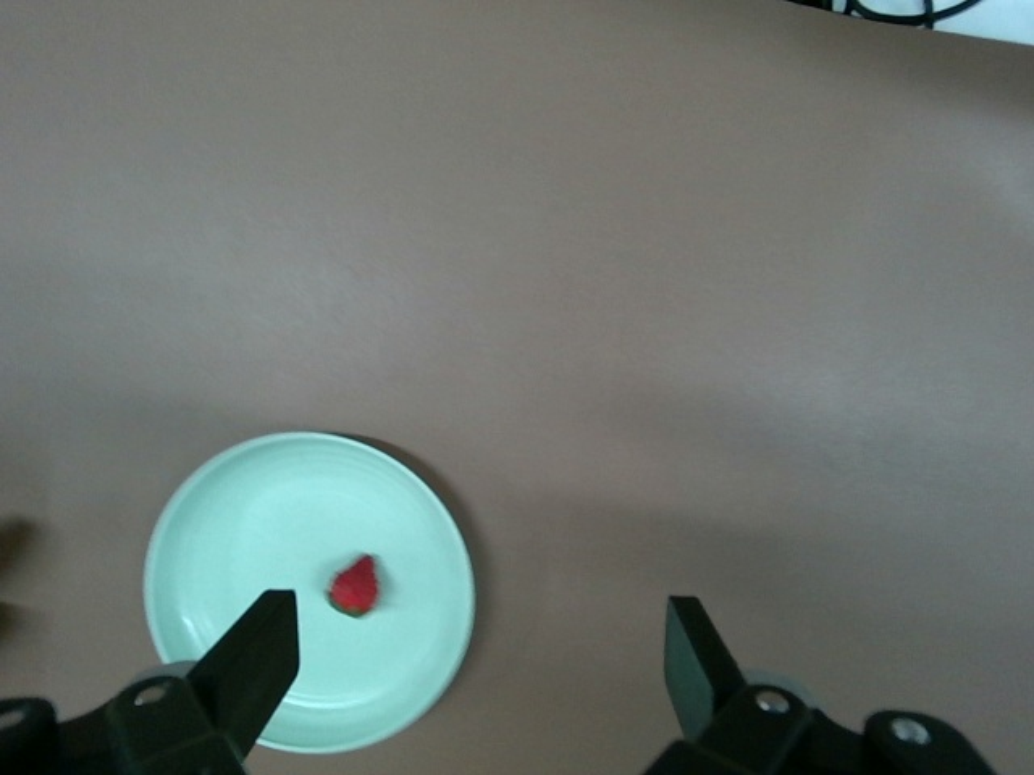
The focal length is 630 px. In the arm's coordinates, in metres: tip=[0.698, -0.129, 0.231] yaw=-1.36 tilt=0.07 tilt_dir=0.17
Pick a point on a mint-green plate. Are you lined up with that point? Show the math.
Mint-green plate: pixel (281, 509)
Where the gripper would land: (505, 485)
Offset right in the picture ≈ -0.142 m
Offset up in the picture ≈ -0.014 m
Picture right, in the arm's axes = (cos(yaw), sin(yaw)) = (cos(-1.36), sin(-1.36)) = (0.209, -0.978)
Picture up, in the arm's axes = (-sin(yaw), cos(yaw)) = (0.978, 0.209)
Move = offset right * picture right + offset up * picture up = -0.142 * (0.209, -0.978) + (-0.014) * (0.978, 0.209) = (-0.043, 0.136) m
New position = tip + move = (0.698, -0.129) + (-0.043, 0.136) = (0.655, 0.007) m
Length of the move = sqrt((-0.043)^2 + 0.136^2) = 0.143 m
Lined up (within 0.02 m)? 0.143 >= 0.02, so no
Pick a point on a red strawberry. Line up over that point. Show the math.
Red strawberry: pixel (353, 588)
Where the gripper would land: (505, 485)
Offset right in the picture ≈ -0.092 m
Offset up in the picture ≈ -0.058 m
Picture right, in the arm's axes = (cos(yaw), sin(yaw)) = (cos(-1.36), sin(-1.36)) = (0.209, -0.978)
Picture up, in the arm's axes = (-sin(yaw), cos(yaw)) = (0.978, 0.209)
Move = offset right * picture right + offset up * picture up = -0.092 * (0.209, -0.978) + (-0.058) * (0.978, 0.209) = (-0.076, 0.078) m
New position = tip + move = (0.698, -0.129) + (-0.076, 0.078) = (0.622, -0.051) m
Length of the move = sqrt((-0.076)^2 + 0.078^2) = 0.109 m
Lined up before the move (within 0.02 m)? 0.109 >= 0.02, so no
